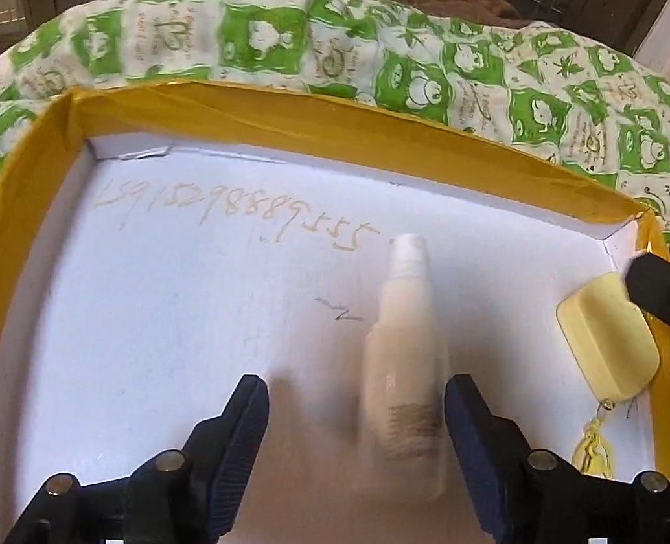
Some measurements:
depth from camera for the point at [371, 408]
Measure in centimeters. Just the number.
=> 13.0
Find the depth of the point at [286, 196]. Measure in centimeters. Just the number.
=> 17.5
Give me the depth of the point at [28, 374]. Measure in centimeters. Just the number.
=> 11.7
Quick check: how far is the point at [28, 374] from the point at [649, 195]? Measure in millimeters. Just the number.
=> 341
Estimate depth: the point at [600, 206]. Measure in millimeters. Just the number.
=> 185
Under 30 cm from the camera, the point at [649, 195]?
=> yes
